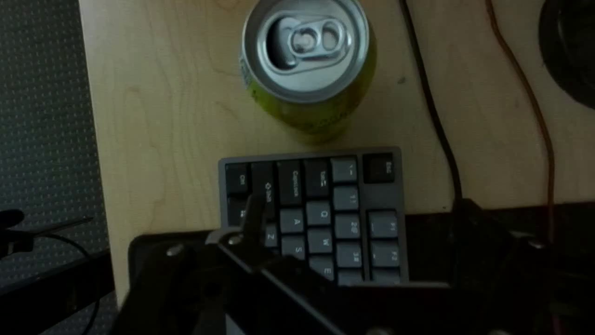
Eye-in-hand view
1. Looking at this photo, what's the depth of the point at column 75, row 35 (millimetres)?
Around 1106 millimetres
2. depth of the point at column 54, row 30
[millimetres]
Around 1112 millimetres
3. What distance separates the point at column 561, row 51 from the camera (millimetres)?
Around 228 millimetres
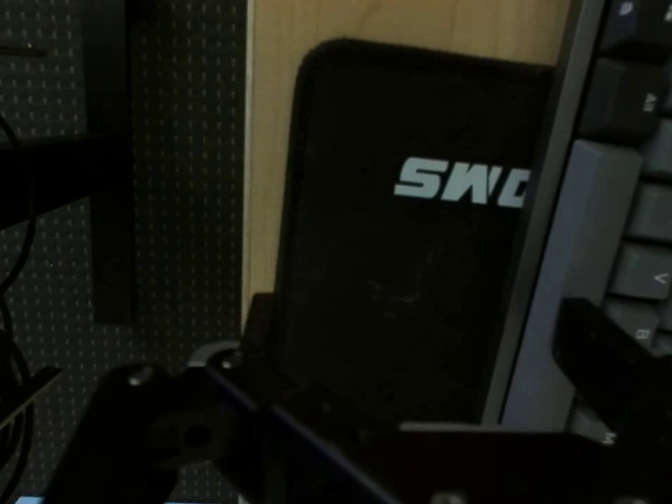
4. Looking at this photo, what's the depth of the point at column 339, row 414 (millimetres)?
Around 90 millimetres
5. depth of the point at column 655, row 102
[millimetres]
Around 153 millimetres
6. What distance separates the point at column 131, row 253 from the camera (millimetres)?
Around 949 millimetres
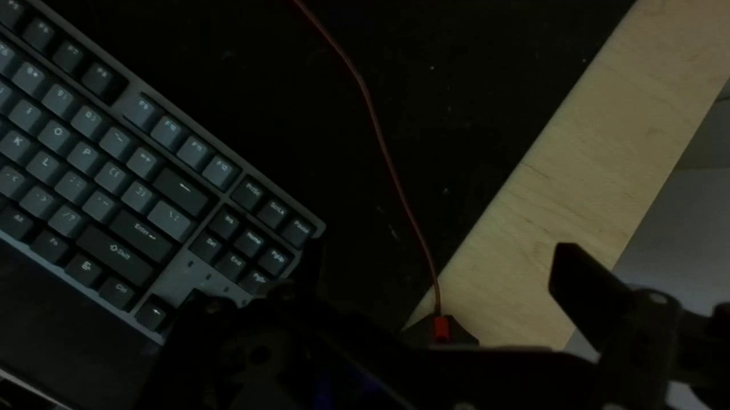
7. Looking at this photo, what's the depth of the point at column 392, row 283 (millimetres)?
Around 321 millimetres
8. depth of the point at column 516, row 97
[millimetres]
Around 333 millimetres
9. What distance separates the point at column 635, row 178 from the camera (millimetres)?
Around 356 millimetres
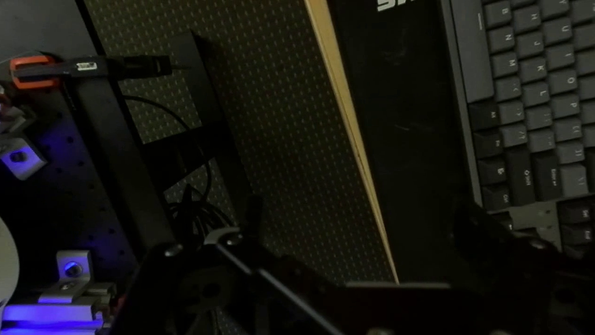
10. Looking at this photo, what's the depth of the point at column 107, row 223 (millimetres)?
Around 361 millimetres
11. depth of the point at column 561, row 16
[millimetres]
Around 255 millimetres
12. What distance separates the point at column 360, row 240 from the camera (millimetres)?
Around 1157 millimetres
